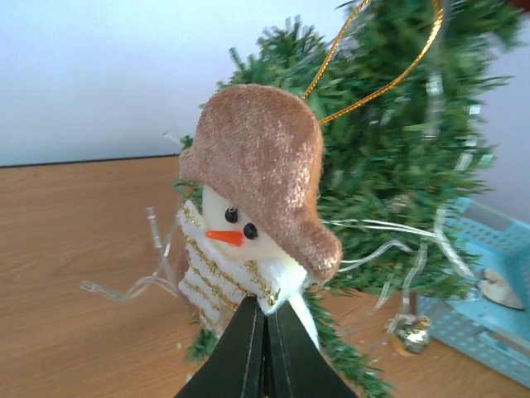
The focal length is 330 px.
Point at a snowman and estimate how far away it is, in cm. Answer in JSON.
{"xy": [258, 242], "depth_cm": 8.6}
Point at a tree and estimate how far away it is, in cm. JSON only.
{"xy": [391, 172], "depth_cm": 16.3}
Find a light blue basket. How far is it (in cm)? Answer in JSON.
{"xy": [490, 332], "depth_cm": 39.5}
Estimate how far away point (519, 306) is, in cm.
54.1
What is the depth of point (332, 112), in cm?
15.6
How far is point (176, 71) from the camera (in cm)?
52.6
